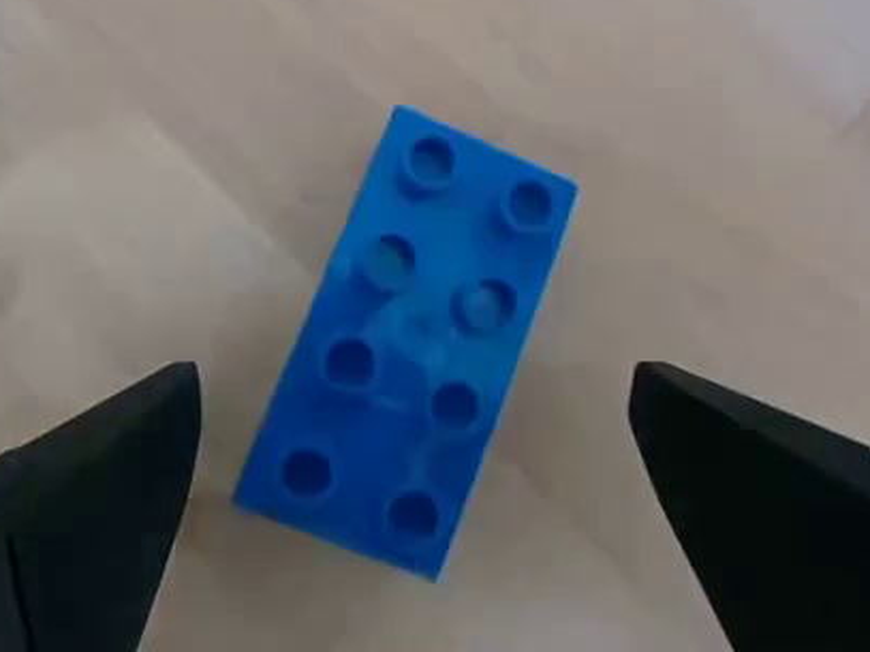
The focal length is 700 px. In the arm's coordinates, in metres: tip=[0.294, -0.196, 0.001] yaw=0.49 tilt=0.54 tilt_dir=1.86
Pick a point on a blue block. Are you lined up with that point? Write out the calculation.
Blue block: at (409, 345)
Spot straight below the gripper: (418, 389)
Gap right in the picture ≈ -0.002 m
Gap up in the picture ≈ 0.007 m
Picture right, in the arm's axes = (cos(yaw), sin(yaw)) = (cos(0.49), sin(0.49)) = (0.882, 0.471)
Picture up, in the arm's axes = (-sin(yaw), cos(yaw)) = (-0.471, 0.882)
Move = gap right × picture right + gap up × picture up = -0.002 × (0.882, 0.471) + 0.007 × (-0.471, 0.882) = (-0.005, 0.005) m
Target = tip + move = (0.294, -0.196) + (-0.005, 0.005) = (0.289, -0.191) m
Length of the move = √((-0.005)² + 0.005²) = 0.007 m
Lined up (within 0.02 m)? 0.007 < 0.02, so yes
